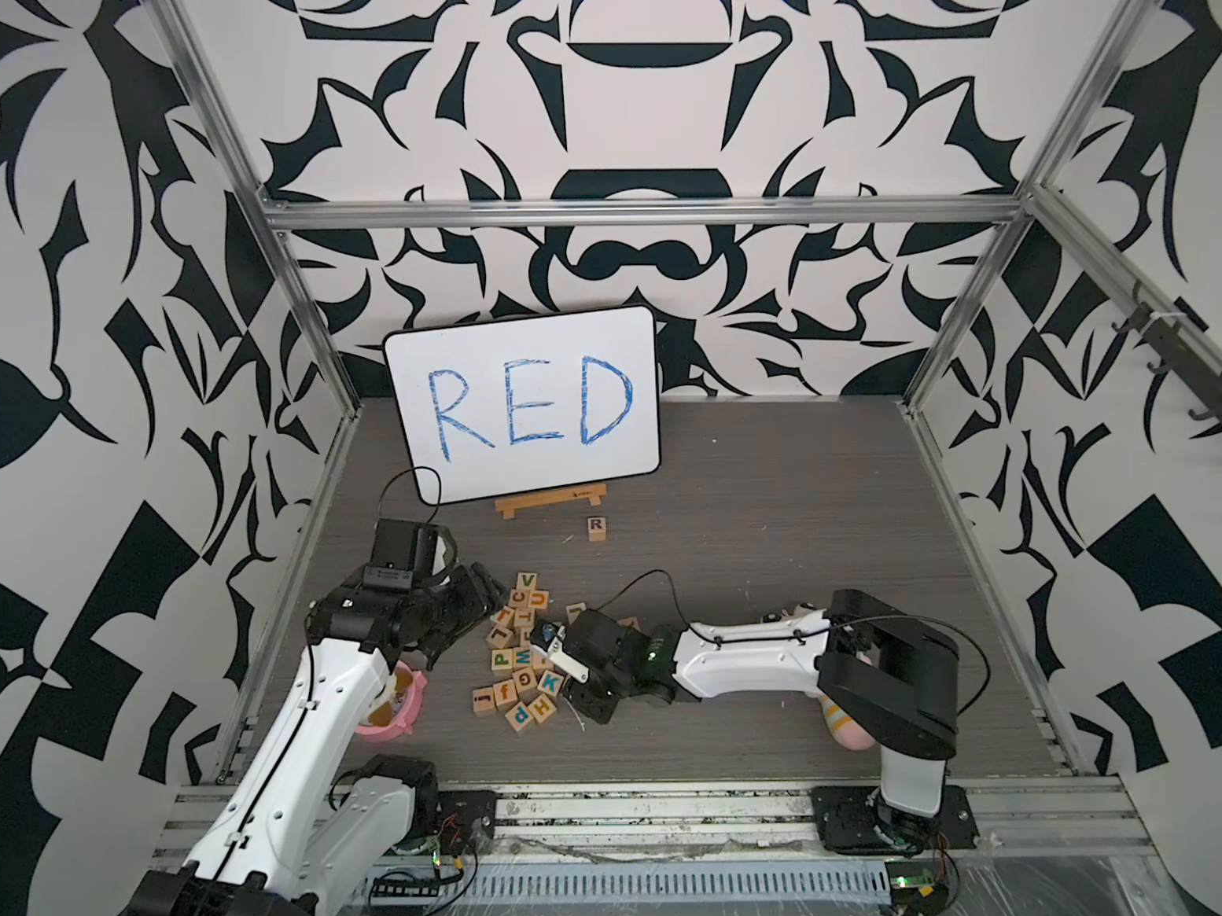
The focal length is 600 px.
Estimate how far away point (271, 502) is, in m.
1.005
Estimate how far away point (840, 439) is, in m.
1.213
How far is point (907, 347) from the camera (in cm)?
117.9
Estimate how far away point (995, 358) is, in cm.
103.1
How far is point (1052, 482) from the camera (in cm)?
89.6
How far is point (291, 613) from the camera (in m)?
0.969
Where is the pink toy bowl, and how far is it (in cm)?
(393, 711), 80.0 cm
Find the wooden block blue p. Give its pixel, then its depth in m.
(518, 716), 0.816 m
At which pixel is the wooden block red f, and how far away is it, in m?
(505, 692), 0.836 m
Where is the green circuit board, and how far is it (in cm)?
(910, 884), 72.3 cm
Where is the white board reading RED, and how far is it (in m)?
(509, 407), 0.953 m
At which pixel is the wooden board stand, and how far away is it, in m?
(508, 505), 1.015 m
